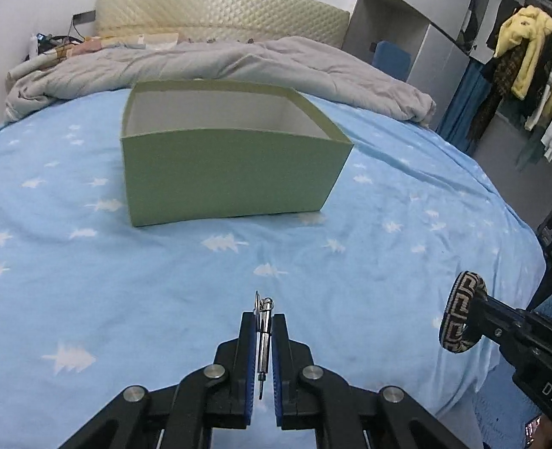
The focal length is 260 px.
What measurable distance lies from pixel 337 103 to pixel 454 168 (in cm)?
45.7

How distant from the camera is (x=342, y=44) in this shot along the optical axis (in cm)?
170.4

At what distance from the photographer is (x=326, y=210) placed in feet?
1.168

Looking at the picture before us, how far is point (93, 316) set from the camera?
0.569ft

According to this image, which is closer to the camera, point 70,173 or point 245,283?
point 245,283

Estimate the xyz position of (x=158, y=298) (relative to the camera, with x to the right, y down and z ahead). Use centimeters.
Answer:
(-10.4, 6.3, 20.7)

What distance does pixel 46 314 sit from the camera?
15.6 centimetres

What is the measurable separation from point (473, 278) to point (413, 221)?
0.317m

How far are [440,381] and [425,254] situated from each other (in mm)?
191

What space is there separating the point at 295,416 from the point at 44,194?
387 millimetres

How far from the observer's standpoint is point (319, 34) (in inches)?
62.54

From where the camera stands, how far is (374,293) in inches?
10.59

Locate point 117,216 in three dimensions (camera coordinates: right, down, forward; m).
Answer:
(-0.180, -0.014, 0.259)

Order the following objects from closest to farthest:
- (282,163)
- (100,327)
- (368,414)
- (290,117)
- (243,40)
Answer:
(368,414), (100,327), (282,163), (290,117), (243,40)

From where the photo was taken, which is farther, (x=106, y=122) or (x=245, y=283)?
(x=106, y=122)

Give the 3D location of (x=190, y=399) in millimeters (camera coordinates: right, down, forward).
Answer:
(-24, 50, 60)

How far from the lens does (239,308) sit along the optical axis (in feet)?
0.718

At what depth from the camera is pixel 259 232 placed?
29.1 cm

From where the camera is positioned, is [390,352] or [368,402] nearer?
[368,402]

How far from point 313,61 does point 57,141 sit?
3.604 feet

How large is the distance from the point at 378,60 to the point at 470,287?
190.1 centimetres

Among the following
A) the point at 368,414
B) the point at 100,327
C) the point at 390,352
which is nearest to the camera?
the point at 368,414

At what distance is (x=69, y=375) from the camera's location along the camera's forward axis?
129 mm
